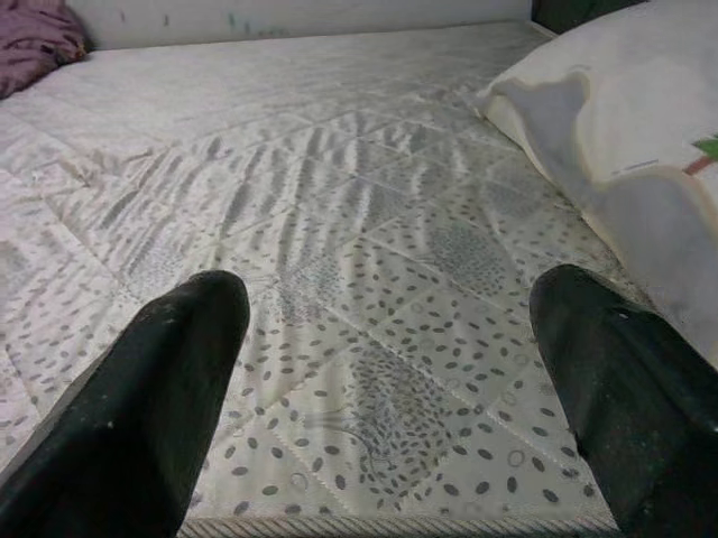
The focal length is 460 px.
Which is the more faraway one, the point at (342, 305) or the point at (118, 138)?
The point at (118, 138).
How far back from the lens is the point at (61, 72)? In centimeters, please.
Around 110.0 centimetres.
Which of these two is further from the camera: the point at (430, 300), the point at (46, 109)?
The point at (46, 109).
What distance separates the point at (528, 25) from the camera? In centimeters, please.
Around 117.1 centimetres.
